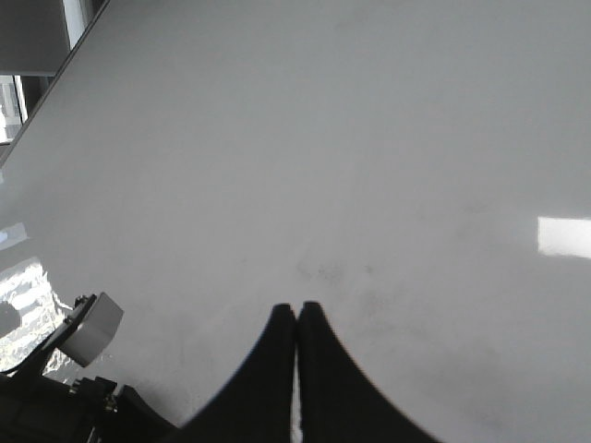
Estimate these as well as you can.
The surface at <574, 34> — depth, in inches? approximately 12.9 in
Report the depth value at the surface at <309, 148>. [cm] approximately 42.8 cm
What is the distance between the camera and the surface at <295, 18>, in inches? approximately 20.9 in
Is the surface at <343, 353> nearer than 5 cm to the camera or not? no
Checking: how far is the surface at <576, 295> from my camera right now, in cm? approximately 26.9 cm
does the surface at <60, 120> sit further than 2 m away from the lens no
